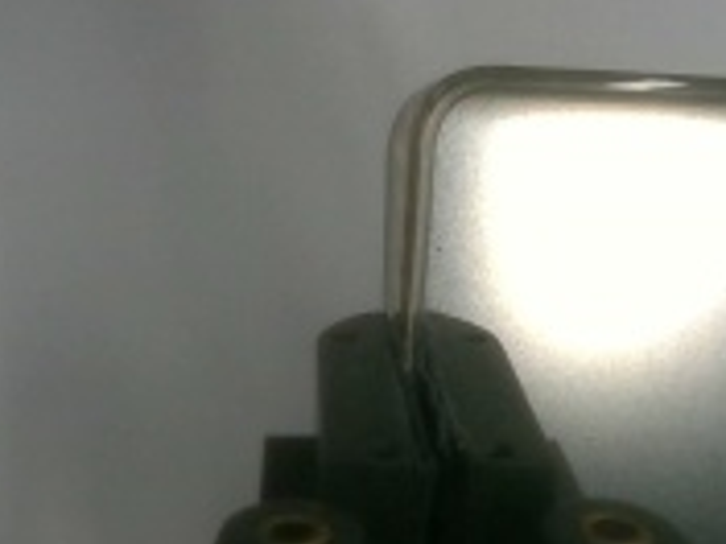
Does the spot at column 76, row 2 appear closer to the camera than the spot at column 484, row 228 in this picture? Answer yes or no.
no

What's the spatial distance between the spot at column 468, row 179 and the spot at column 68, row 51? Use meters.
~0.150 meters

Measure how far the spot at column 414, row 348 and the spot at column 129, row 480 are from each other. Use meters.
~0.091 meters

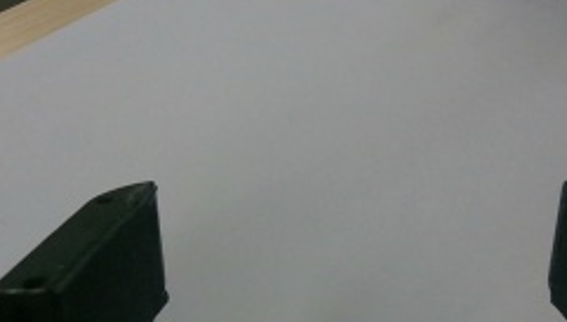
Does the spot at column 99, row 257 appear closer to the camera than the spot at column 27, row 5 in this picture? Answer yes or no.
yes

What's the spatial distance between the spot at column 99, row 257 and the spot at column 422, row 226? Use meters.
~0.183 meters

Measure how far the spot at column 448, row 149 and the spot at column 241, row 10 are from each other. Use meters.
~0.183 meters

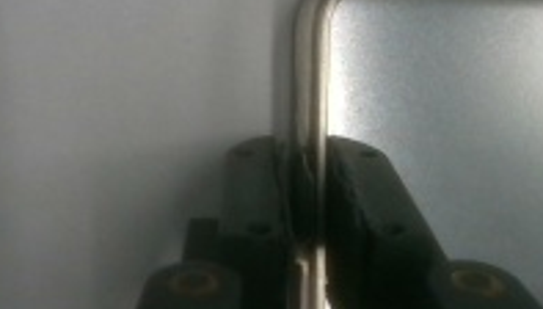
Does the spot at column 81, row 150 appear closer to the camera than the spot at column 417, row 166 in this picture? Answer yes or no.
yes

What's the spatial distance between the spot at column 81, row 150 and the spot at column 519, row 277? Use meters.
~0.096 meters

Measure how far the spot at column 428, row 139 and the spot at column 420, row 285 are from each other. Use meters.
~0.058 meters

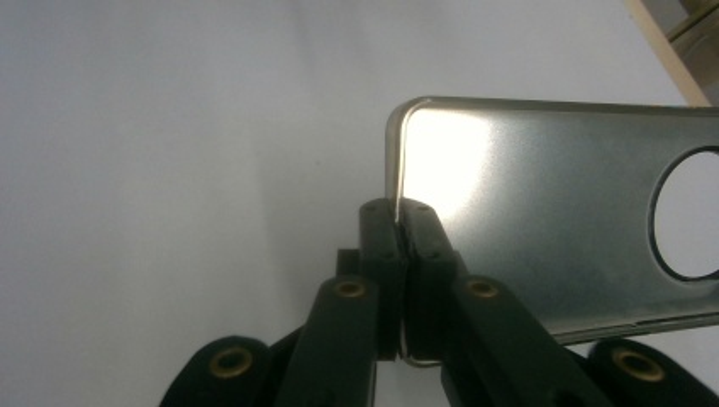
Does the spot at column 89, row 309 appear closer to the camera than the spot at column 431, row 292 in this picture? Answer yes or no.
no

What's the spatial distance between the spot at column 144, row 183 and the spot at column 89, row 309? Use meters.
~0.051 meters

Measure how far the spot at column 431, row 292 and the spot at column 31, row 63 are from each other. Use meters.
~0.188 meters

